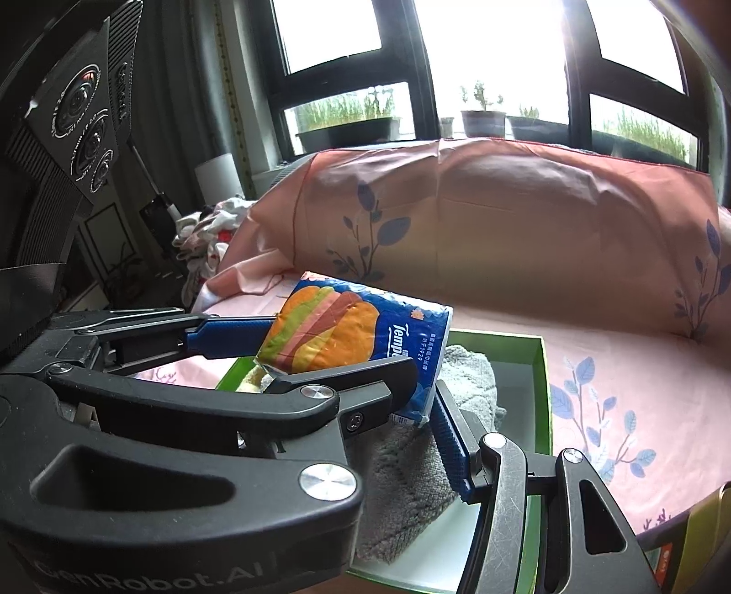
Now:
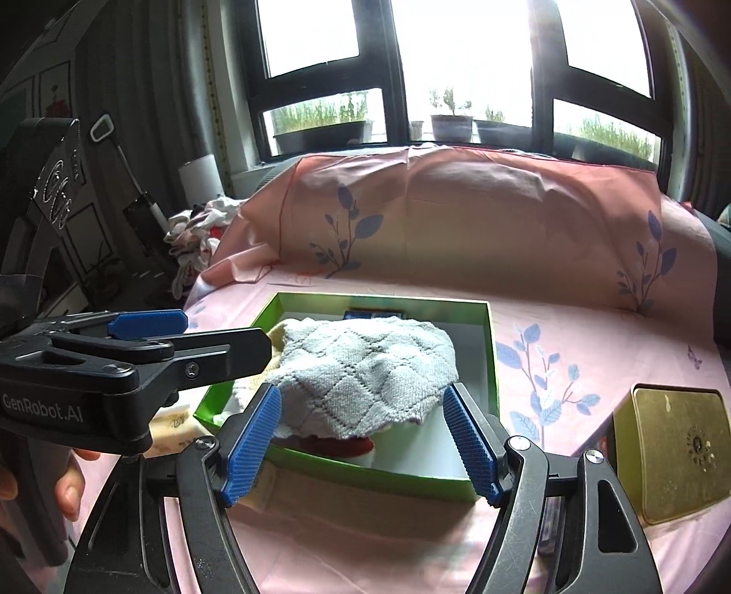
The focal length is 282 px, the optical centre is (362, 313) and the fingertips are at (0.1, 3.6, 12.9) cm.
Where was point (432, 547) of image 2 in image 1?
out of view
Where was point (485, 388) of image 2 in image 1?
[531, 444]
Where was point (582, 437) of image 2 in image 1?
[633, 506]
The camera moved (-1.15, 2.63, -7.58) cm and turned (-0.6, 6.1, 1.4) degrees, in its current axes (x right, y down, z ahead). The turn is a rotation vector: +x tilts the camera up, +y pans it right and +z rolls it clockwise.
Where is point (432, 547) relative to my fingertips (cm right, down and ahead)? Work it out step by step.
Match in image 1: out of view, so can't triangulate
Depth ≈ 17.0 cm
Right of the camera ≈ 5.9 cm
Down from the camera ≈ 19.6 cm
From the fingertips = (right, down, depth) - fingertips = (5.9, 19.6, 17.0) - (0.1, 3.6, 12.9) = (5.8, 16.0, 4.1) cm
Between the fingers? no
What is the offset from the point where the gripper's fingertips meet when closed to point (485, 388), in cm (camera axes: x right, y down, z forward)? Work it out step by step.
Match in image 1: (531, 444)
Lens distortion: too large to triangulate
Depth ≈ 25.7 cm
Right of the camera ≈ 12.3 cm
Down from the camera ≈ 7.5 cm
From the fingertips = (right, down, depth) - fingertips = (12.3, 7.5, 25.7) - (0.1, 3.6, 12.9) = (12.2, 3.9, 12.8) cm
Between the fingers? no
